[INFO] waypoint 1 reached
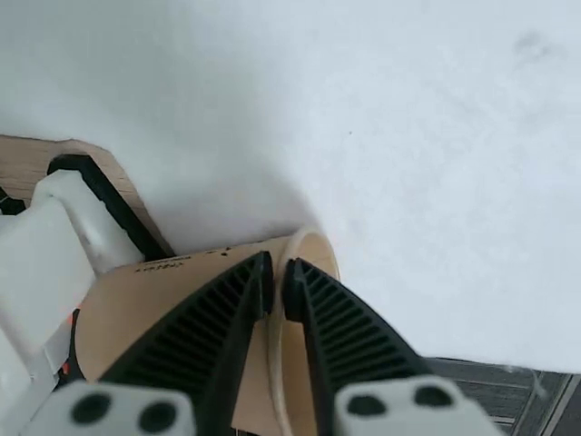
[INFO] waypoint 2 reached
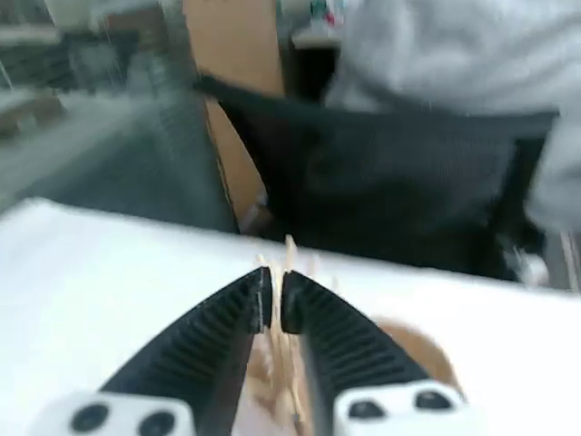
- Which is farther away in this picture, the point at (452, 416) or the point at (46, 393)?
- The point at (46, 393).
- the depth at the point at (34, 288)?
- 20.4 inches.
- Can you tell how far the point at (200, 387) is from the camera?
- 3.3 inches.
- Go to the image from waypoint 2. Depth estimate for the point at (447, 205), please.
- 20.8 inches.
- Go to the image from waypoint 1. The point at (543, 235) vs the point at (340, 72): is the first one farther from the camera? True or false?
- True.
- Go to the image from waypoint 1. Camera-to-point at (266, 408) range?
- 5.2 inches.
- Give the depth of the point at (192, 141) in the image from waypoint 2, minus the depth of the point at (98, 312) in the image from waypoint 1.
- 32.8 inches.
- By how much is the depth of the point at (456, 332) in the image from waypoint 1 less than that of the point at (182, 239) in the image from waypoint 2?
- 14.3 inches.
